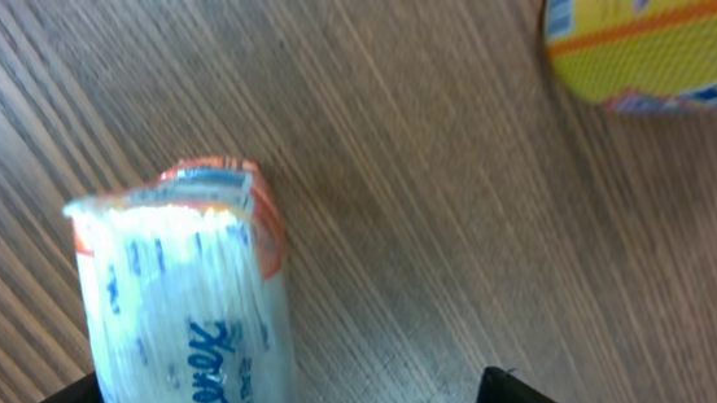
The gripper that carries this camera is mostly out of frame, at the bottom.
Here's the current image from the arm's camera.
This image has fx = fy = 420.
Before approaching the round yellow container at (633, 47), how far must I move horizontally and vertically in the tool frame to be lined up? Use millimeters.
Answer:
You'd move 77 millimeters to the right and 70 millimeters up.
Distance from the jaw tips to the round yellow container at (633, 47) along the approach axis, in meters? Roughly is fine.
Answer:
Looks like 0.03 meters.
